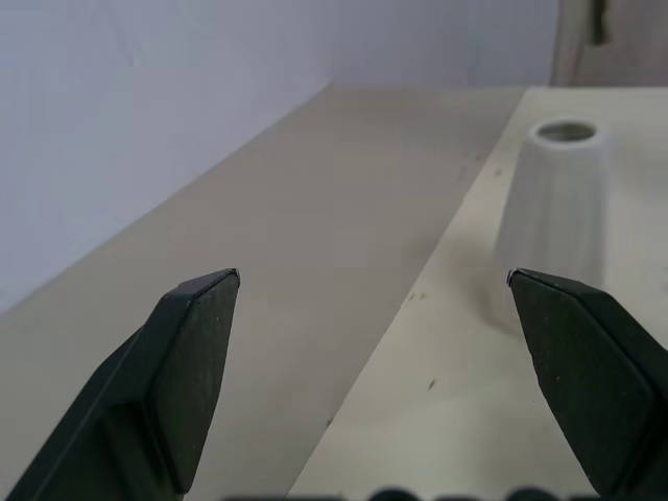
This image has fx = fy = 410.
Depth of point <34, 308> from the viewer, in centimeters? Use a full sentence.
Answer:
The range from the camera to point <34, 308> is 44.4 cm.
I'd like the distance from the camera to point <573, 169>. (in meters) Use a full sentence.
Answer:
From the viewpoint of this photo, point <573, 169> is 0.224 m away.
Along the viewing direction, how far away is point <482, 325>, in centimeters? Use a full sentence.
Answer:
The camera is separated from point <482, 325> by 31.4 cm.
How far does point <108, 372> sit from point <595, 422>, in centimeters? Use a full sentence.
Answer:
In the real scene, point <595, 422> and point <108, 372> are separated by 8.1 cm, point to point.
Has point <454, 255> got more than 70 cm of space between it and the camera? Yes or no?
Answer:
No.
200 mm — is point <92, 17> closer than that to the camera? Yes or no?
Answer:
No.
